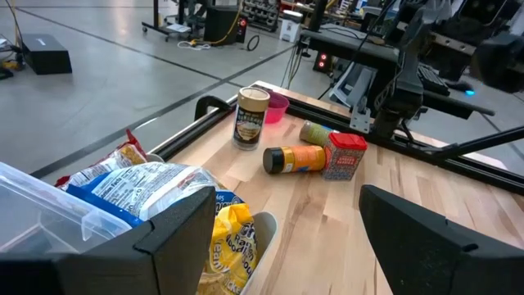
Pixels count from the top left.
Question: How is the tan jar positioned relative to the camera? Give its x, y, z in inches, where the axes are x forward, y right, z up.
Answer: (19.3, -0.9, 2.4)

